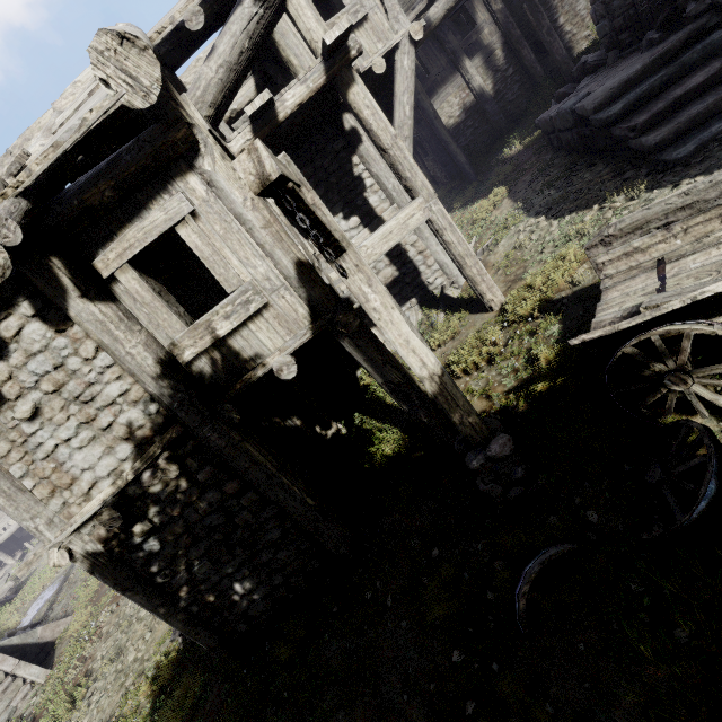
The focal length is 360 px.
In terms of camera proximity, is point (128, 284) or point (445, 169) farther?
point (445, 169)

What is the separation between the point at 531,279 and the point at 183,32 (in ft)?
28.0

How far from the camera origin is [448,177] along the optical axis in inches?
641

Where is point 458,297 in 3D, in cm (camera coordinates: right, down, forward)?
(240, -157, 888)

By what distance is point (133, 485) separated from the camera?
493 cm

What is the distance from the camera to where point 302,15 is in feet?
18.7

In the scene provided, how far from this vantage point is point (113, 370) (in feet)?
14.8

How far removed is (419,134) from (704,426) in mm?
16323

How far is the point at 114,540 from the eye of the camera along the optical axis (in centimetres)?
512

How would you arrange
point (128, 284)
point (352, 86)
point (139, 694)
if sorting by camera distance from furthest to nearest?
point (139, 694) > point (352, 86) > point (128, 284)

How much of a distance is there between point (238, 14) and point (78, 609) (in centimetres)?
1788

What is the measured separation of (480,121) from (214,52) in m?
13.5

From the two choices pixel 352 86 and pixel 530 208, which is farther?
pixel 530 208

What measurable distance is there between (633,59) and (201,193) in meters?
10.7

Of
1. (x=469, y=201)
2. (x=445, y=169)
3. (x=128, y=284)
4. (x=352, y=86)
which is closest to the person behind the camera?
(x=128, y=284)

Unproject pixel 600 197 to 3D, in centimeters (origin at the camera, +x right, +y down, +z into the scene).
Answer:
(500, -340, 752)

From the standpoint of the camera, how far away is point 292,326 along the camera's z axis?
4.73m

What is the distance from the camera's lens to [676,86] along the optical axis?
7035 mm

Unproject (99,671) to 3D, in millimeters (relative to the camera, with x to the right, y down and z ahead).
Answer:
(-6584, 7836, 9102)

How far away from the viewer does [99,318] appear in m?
4.18

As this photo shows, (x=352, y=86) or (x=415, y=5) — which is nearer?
(x=352, y=86)

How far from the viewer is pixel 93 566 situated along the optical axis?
16.5 feet

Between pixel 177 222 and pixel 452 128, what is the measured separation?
15.5 metres
